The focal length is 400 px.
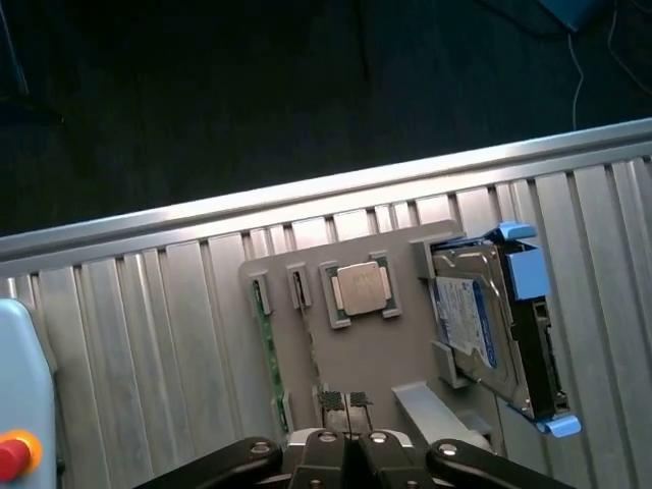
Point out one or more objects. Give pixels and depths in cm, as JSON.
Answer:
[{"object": "counter", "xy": [153, 337], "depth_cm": 37.1}, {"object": "ram", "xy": [270, 351], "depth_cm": 34.6}]

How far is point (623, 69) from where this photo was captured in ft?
4.316

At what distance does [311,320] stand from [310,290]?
0.088 ft

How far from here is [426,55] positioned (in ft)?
4.185

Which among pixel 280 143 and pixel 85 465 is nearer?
pixel 85 465

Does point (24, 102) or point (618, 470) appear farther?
point (24, 102)

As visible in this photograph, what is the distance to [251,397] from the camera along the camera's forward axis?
36.9 cm

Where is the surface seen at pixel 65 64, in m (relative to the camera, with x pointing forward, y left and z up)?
(1.224, 0.801, 0.570)

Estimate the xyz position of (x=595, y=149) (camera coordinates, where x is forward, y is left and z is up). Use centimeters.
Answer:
(39.4, -26.9, 9.9)

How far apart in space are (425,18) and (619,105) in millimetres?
701

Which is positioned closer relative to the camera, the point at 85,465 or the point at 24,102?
the point at 85,465

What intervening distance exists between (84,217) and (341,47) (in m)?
0.948

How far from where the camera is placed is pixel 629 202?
0.392m

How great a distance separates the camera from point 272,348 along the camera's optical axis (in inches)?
13.93

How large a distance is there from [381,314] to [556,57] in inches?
53.71

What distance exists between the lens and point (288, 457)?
0.102m

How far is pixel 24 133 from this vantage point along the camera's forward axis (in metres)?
1.203

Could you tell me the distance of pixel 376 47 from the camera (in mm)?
1268
